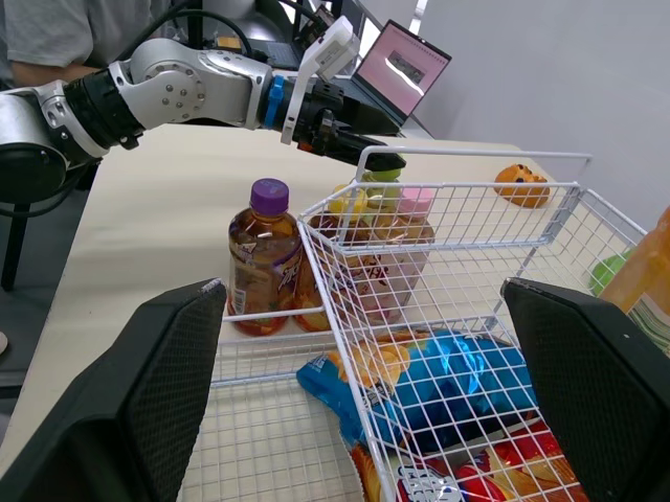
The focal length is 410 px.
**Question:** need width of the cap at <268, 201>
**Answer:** 2.7 cm

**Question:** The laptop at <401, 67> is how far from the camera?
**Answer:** 107.7 cm

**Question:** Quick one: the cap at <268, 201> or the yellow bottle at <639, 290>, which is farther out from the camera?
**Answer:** The cap

